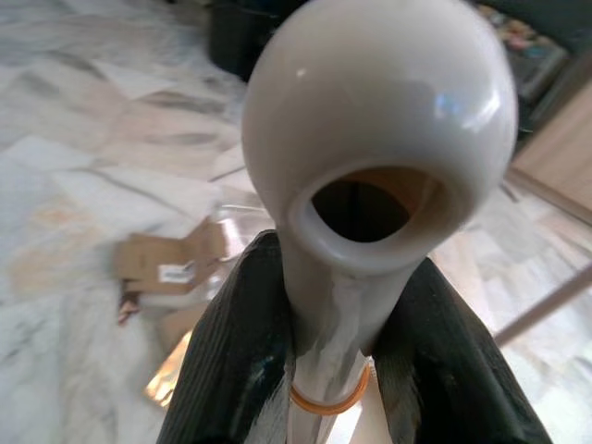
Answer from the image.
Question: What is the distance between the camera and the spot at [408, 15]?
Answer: ~0.057 meters

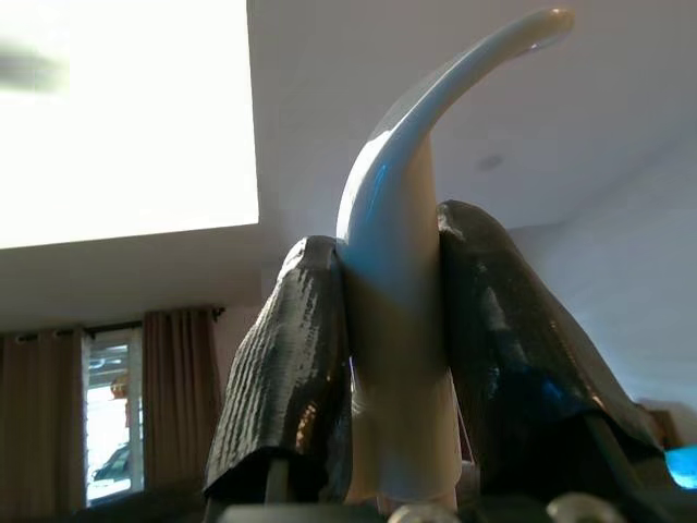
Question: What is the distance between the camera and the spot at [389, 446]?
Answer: ~0.088 meters

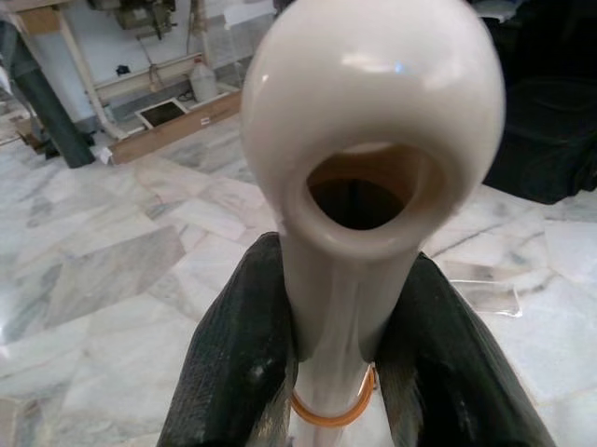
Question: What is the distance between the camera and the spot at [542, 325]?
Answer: ~0.874 meters

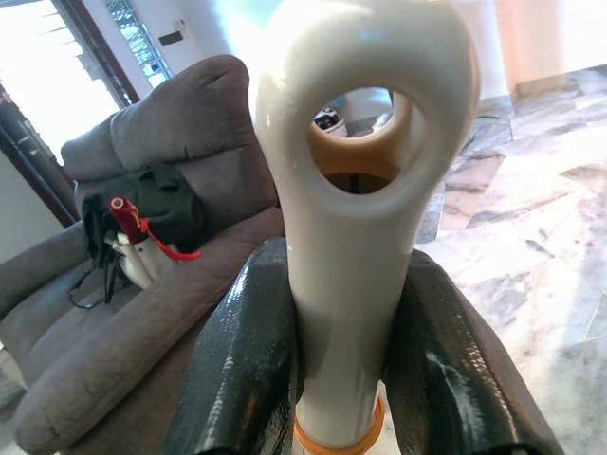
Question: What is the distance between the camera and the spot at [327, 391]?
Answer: ~0.082 meters

